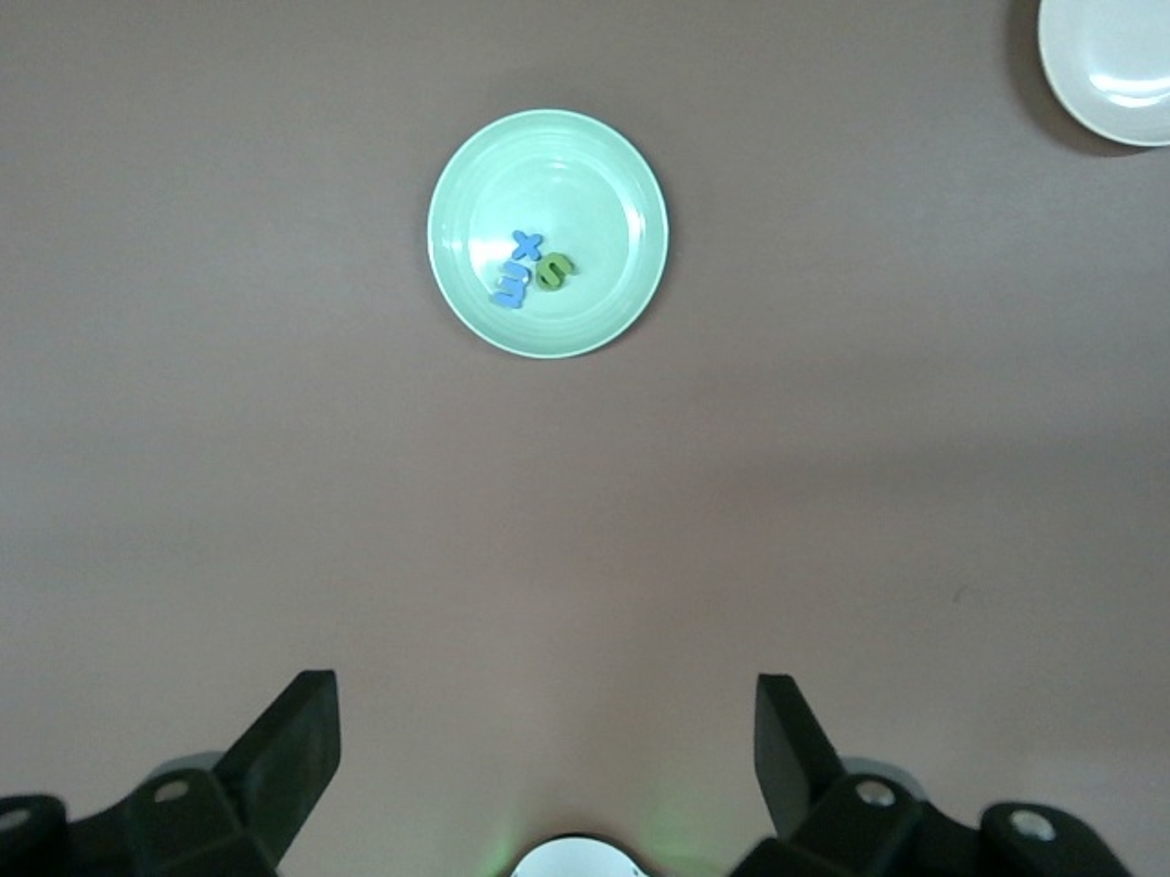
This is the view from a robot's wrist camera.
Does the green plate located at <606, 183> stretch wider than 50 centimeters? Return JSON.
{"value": false}
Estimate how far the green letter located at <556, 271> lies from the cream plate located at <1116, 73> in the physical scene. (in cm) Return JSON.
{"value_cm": 47.2}
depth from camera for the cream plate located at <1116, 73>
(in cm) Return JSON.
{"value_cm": 55.9}
